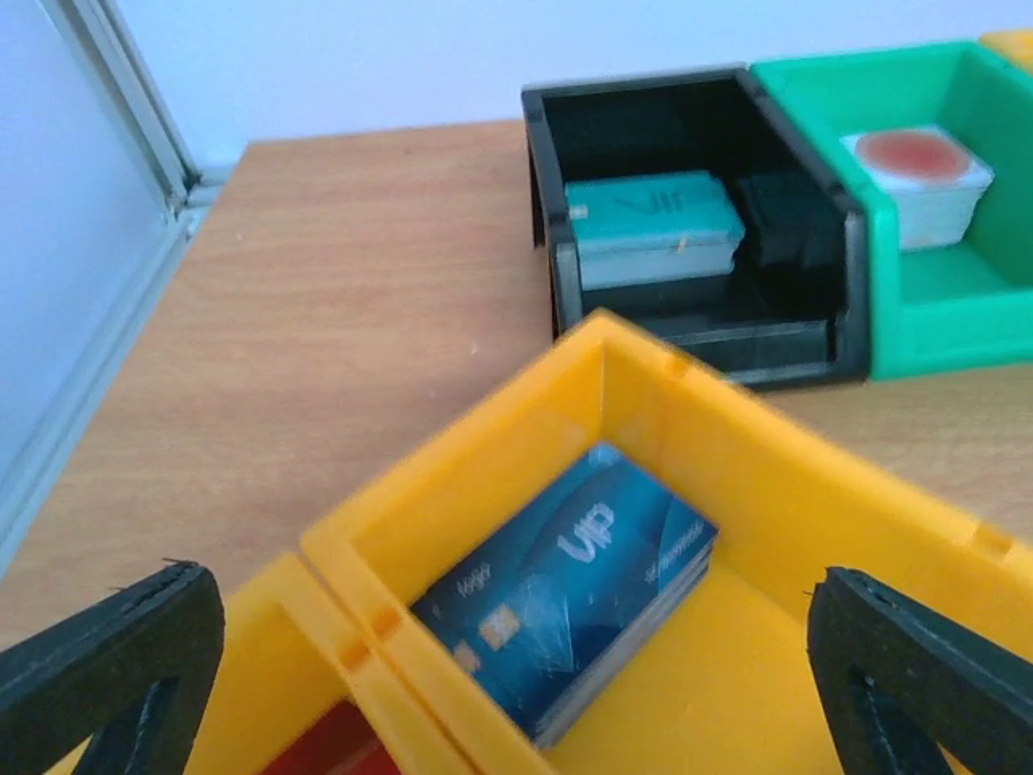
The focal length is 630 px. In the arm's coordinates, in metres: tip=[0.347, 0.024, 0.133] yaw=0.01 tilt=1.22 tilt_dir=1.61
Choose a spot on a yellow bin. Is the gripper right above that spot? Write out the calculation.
Yellow bin: at (777, 485)
Spot straight below the gripper: below the image
Error right in the image ≈ 0.070 m
Error up in the image ≈ 0.063 m
Image right, in the arm's axes = (cos(yaw), sin(yaw)) = (cos(0.01), sin(0.01)) = (1.000, 0.010)
Image up, in the arm's axes = (-sin(yaw), cos(yaw)) = (-0.010, 1.000)
Move = error right × image right + error up × image up = 0.070 × (1.000, 0.010) + 0.063 × (-0.010, 1.000) = (0.069, 0.064) m
New position = tip + move = (0.347, 0.024) + (0.069, 0.064) = (0.416, 0.088) m
Distance to move = √(0.069² + 0.064²) = 0.094 m
Lined up (within 0.02 m)? 0.094 ≥ 0.02, so no
